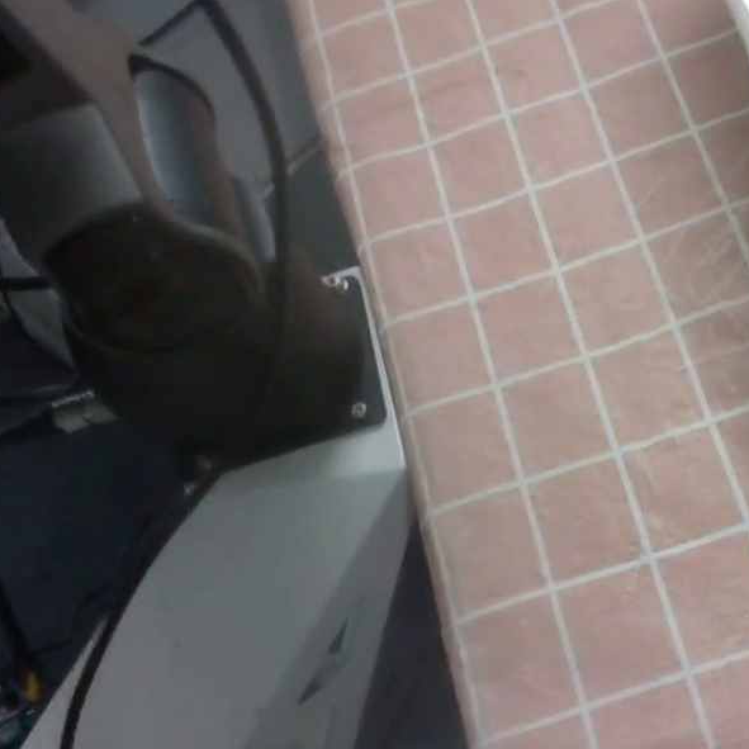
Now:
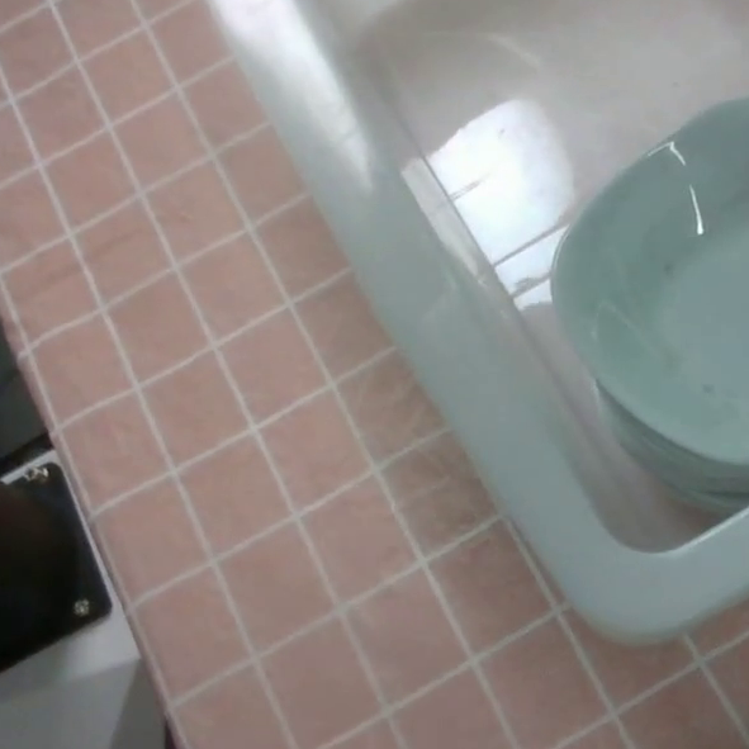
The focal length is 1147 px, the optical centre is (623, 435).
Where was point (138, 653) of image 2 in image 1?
[405, 462]
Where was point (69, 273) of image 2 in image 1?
[401, 107]
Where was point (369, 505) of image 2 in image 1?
[662, 357]
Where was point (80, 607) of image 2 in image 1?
[357, 410]
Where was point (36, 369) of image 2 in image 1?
[354, 188]
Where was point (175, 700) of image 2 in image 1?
[436, 507]
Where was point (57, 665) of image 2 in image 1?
[325, 462]
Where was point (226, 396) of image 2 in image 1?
[534, 235]
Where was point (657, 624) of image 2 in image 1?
out of view
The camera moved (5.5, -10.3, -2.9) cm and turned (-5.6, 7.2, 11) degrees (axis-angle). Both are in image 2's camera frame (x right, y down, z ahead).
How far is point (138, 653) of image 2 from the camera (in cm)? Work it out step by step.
Match in image 1: (405, 462)
Lens distortion: small
Corrected for the turn = (405, 462) rotated by (5.6, -7.2, -11) degrees = (250, 406)
Disparity in y = 406 - 653 = -247 px
Pixels from centre = 406 - 435 = -29 px
Depth = (focal length · move down - pixels from centre · move ahead) / disparity = (1147 · (-10.3) - (-29) · (-2.9)) / (-247) = (-11814.1 - 84.1) / (-247) = -11898.2 / (-247) = 48.2 cm
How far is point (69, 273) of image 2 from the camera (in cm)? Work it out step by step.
Match in image 1: (401, 107)
Lens distortion: small
Corrected for the turn = (401, 107) rotated by (5.6, -7.2, -11) degrees = (163, 35)
Disparity in y = 35 - 273 = -238 px
Pixels from centre = 35 - 435 = -400 px
Depth = (focal length · move down - pixels from centre · move ahead) / disparity = (1147 · (-10.3) - (-400) · (-2.9)) / (-238) = (-11814.1 - 1160) / (-238) = -12974.1 / (-238) = 54.5 cm
